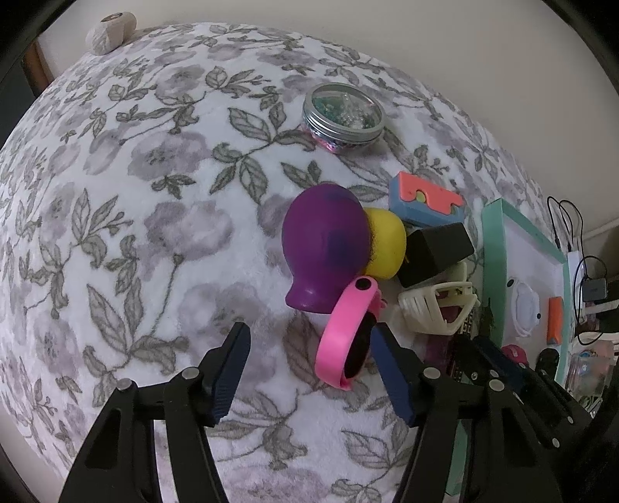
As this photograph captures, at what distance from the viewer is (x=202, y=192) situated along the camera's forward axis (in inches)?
6.05

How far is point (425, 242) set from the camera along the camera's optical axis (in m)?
0.130

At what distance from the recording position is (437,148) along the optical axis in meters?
0.209

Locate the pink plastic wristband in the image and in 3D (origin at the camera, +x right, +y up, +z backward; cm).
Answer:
(340, 333), at (1.5, -3.2, -10.8)

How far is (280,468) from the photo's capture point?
0.120m

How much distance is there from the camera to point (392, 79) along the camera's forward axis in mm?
234

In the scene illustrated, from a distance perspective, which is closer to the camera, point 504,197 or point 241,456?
point 241,456

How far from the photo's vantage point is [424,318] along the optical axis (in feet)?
0.407

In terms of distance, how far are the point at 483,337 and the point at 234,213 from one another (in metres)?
0.204

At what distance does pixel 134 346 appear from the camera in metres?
0.121

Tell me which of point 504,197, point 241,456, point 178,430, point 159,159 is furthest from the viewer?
point 504,197

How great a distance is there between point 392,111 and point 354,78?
6.7 cm

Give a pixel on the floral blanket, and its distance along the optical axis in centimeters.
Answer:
[154,174], 15.0 centimeters

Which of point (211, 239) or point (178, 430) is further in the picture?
point (211, 239)

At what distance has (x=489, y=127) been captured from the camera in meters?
0.271

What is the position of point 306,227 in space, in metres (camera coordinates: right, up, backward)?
(-0.001, 0.018, -0.110)

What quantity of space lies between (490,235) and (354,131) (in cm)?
16.3

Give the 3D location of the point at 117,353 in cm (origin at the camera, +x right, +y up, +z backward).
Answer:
(-13.3, -6.1, -11.7)

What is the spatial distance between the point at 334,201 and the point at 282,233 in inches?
1.30
